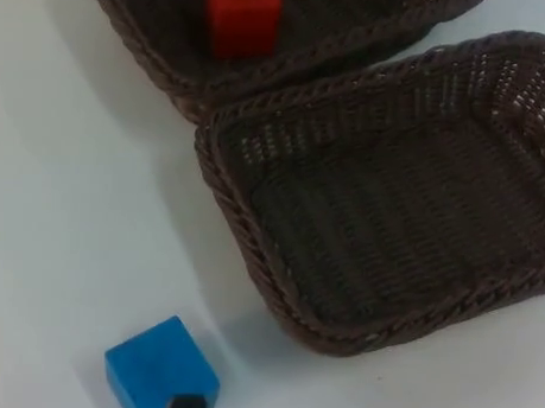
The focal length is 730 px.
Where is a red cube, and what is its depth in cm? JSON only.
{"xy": [244, 2], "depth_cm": 54.1}
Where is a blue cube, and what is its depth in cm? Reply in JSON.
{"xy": [159, 364], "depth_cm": 41.3}
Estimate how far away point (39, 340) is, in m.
0.47
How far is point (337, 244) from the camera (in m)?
0.50
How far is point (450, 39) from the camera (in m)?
0.63
